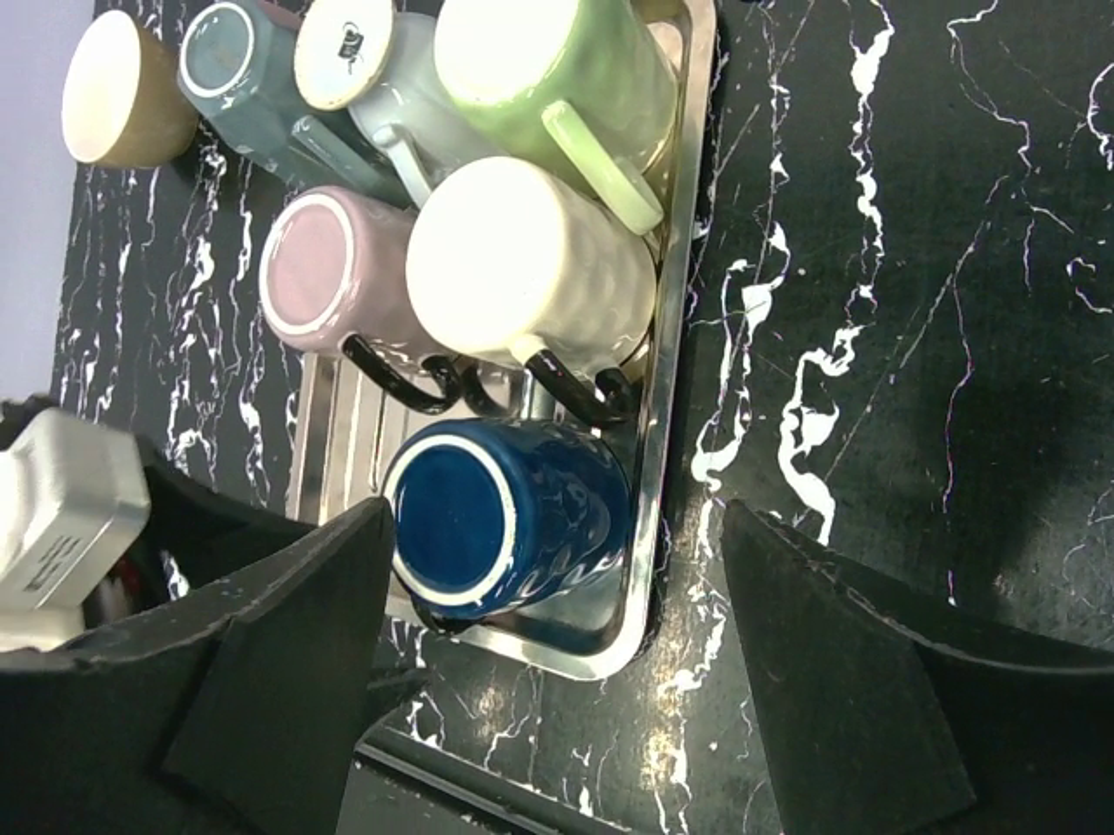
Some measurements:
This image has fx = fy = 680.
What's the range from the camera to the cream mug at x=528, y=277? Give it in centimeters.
~26.5 cm
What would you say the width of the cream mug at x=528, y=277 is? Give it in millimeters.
~78 mm
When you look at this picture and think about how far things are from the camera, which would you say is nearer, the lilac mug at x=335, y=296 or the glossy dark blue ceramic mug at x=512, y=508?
the glossy dark blue ceramic mug
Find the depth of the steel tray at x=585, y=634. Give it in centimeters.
~33.8 cm
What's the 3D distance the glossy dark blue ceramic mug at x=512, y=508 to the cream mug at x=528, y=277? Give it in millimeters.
~90 mm
